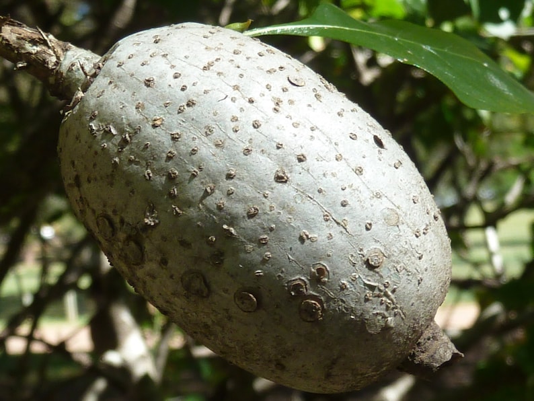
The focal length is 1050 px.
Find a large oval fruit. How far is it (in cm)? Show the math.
Location: (255, 206)
Opposite edges: (99, 75), (416, 338)
Span in the image = √((416 - 99)² + (338 - 75)²) = 412 px
Physical span ≈ 9.0 cm
Depth = focal length · physical span / span in the image = 1050 · 9.0 / 412 = 22.9 cm
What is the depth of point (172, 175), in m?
0.226
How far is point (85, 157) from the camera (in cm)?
23.7
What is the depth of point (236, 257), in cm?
22.2
